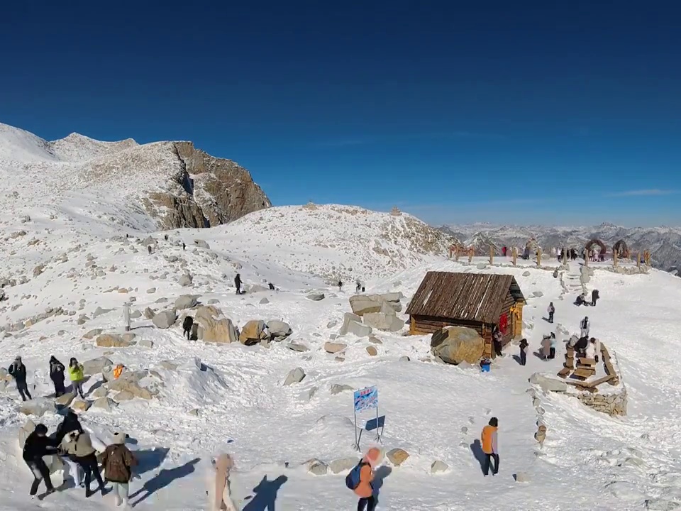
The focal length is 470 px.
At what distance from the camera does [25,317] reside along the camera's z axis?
32.7 metres

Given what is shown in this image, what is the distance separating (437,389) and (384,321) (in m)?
8.71

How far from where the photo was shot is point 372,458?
36.4 feet

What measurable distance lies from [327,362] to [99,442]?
13854 millimetres

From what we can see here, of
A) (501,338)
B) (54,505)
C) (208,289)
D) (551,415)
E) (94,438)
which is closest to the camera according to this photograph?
(54,505)

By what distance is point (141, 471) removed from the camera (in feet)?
42.0

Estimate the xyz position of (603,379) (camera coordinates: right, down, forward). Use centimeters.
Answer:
(1276, 602, 2188)

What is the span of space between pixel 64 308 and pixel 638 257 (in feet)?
151

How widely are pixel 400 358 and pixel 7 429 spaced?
1710 cm

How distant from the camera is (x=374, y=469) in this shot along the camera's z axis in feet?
43.8

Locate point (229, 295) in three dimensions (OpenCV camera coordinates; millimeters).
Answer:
(-7674, 2811, 33345)

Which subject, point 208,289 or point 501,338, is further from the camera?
point 208,289

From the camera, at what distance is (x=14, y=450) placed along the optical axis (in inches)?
476

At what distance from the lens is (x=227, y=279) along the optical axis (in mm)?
39606

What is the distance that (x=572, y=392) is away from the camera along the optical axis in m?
21.4

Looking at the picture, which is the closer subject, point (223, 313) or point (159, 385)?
point (159, 385)

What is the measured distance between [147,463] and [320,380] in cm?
1027

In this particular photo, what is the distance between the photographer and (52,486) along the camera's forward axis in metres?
10.6

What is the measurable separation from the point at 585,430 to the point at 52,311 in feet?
105

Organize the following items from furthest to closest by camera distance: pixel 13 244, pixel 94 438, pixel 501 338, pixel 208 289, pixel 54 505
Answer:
pixel 13 244 → pixel 208 289 → pixel 501 338 → pixel 94 438 → pixel 54 505

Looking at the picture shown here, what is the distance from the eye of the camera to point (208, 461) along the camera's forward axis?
14149 millimetres

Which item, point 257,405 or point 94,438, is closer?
point 94,438

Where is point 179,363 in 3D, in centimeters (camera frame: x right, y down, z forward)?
(-713, 485, 2154)
